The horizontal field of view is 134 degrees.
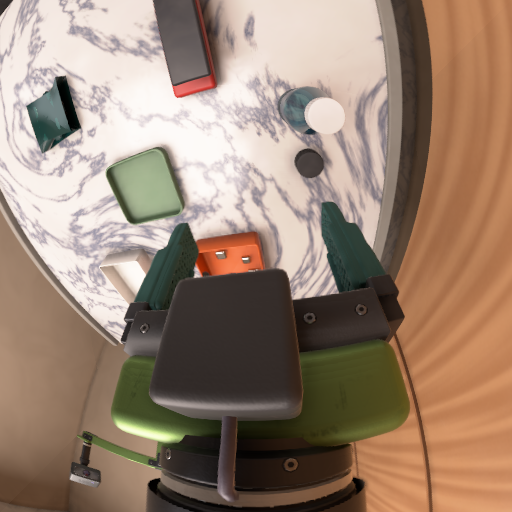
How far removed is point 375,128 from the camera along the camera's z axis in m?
0.281

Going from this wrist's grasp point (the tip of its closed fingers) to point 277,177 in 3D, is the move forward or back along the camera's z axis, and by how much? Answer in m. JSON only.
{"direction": "forward", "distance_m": 0.194}

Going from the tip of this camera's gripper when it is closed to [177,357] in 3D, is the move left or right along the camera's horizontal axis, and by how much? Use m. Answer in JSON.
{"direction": "left", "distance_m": 0.016}

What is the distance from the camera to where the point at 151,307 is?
9.7 cm

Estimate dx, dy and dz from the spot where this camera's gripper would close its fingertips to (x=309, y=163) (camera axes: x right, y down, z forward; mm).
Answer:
(82, -122, 153)

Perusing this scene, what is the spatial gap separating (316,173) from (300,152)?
4.2cm

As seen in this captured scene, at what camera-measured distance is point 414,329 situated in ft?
1.080

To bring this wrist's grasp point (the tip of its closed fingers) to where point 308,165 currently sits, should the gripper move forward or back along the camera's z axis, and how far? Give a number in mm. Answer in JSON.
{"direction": "forward", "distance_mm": 155}

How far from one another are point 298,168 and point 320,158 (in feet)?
0.125

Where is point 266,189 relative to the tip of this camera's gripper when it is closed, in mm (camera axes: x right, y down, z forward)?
(18, -94, 210)

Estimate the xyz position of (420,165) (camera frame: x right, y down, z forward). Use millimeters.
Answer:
(935, -514, 926)

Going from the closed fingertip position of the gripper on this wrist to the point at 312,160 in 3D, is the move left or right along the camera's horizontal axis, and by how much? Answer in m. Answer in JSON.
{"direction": "right", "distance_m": 0.087}

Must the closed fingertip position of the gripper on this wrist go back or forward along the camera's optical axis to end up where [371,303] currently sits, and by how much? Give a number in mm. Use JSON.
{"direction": "back", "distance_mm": 91}

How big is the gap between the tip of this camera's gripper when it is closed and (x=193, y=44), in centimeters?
23.0

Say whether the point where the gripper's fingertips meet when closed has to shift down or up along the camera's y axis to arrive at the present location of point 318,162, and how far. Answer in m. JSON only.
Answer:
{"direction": "up", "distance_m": 0.124}

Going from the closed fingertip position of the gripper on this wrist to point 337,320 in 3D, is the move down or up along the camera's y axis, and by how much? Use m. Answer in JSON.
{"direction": "down", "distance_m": 0.041}

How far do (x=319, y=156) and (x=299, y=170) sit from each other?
39mm

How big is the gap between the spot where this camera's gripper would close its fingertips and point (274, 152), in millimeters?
222

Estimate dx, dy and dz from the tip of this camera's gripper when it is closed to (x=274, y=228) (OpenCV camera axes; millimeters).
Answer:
(36, -32, 263)

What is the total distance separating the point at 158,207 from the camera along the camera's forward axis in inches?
15.11
